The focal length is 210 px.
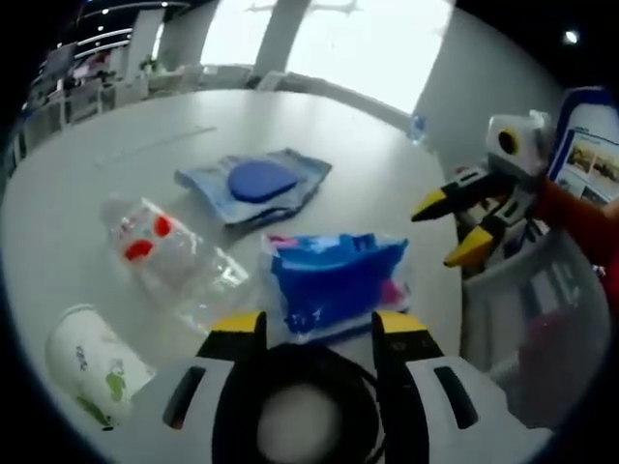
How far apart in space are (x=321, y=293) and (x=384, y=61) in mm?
2522

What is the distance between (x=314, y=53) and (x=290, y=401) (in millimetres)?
2954

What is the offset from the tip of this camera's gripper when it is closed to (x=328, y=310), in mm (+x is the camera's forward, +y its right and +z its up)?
(26, 11, -14)

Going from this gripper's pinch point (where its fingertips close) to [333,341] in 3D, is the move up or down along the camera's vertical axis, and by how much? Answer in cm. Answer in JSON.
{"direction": "down", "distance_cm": 3.9}

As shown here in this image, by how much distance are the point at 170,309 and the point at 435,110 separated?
242.5 cm

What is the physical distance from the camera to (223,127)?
1.338 feet

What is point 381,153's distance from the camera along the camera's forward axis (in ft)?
2.019

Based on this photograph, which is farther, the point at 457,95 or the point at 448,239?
the point at 457,95

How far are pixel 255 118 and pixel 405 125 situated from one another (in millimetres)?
1957

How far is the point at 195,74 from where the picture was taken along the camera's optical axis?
1606mm

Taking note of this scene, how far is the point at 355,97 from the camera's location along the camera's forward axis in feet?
6.568

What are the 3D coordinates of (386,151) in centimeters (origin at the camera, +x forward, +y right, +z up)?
(66.0, 24.1, 26.8)

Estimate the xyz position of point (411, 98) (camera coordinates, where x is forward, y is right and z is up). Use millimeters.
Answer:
(1728, 1012, 1398)

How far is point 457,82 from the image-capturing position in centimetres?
134.9

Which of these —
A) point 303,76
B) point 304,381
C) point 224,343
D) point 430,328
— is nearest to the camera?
point 224,343

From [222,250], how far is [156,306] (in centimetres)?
8.3

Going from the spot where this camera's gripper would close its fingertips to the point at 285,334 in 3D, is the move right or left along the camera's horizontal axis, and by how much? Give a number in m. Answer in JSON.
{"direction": "left", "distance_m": 0.021}

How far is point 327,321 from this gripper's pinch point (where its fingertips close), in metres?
0.033

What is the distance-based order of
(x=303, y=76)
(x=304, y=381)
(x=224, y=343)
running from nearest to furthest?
(x=224, y=343) < (x=304, y=381) < (x=303, y=76)

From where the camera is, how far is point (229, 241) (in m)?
0.187

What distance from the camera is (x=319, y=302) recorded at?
5.87 inches

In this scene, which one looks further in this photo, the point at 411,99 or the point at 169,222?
the point at 411,99

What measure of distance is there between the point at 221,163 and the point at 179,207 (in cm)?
8.9

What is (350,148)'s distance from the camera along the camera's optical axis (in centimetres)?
53.4

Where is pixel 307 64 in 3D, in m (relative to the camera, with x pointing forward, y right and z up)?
(2.035, -0.138, 2.108)

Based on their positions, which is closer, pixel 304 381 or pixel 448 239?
pixel 304 381

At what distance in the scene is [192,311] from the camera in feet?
0.407
